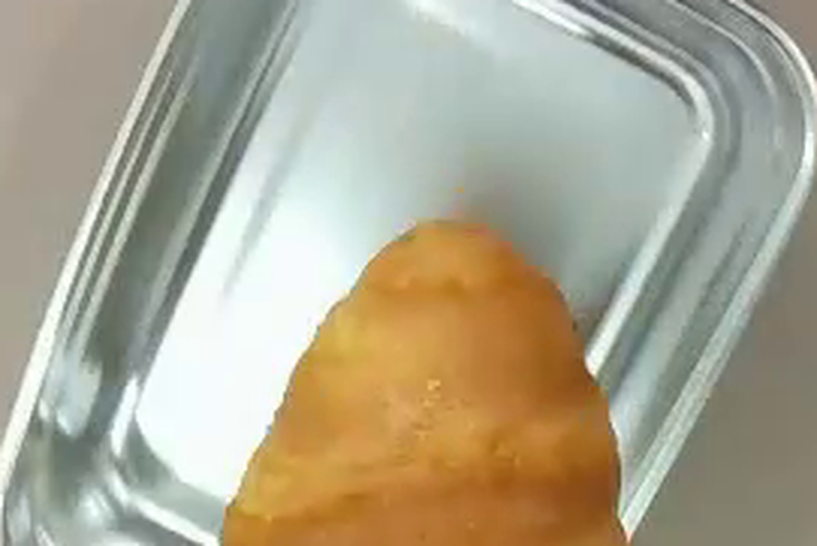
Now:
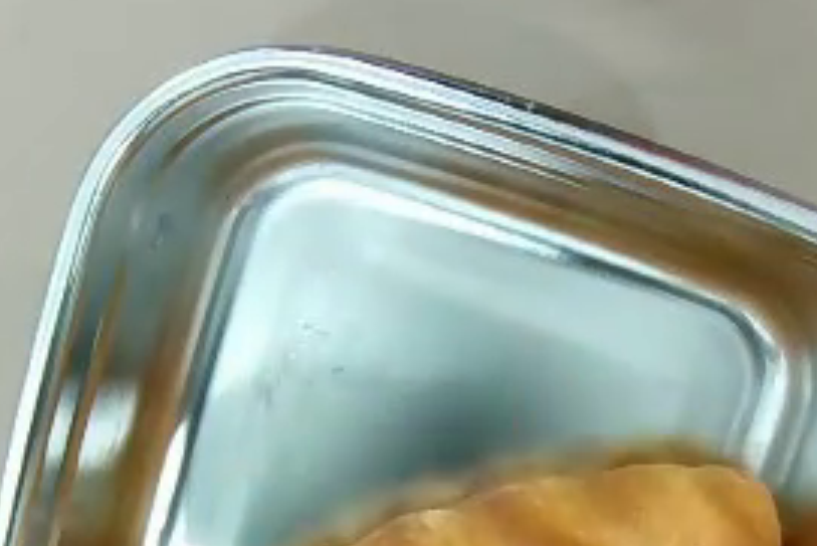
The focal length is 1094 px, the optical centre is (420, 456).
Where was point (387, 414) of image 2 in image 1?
[409, 119]
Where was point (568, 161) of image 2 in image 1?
out of view
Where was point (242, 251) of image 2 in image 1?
out of view
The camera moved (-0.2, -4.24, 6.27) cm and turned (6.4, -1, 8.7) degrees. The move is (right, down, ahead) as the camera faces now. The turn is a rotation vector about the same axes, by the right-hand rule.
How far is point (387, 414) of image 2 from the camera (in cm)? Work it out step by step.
Match in image 1: (409, 119)
Lens distortion: too large to triangulate
Depth by eye ≈ 19.4 cm
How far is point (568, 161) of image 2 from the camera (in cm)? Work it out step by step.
Match in image 1: out of view, so can't triangulate
Depth by eye ≈ 14.2 cm
